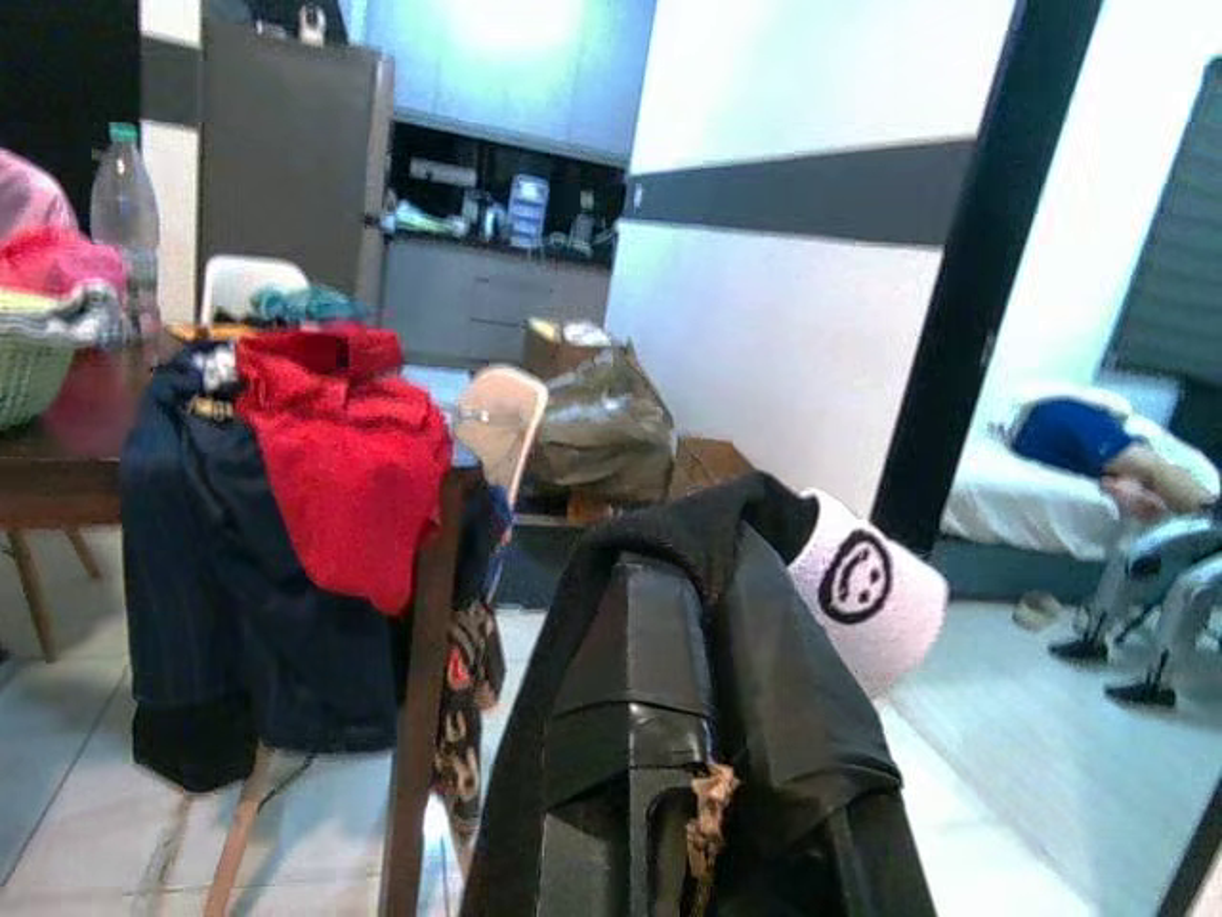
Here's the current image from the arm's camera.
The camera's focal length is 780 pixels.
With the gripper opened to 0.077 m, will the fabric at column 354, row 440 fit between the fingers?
no
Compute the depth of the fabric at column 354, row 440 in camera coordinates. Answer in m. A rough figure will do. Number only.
0.70
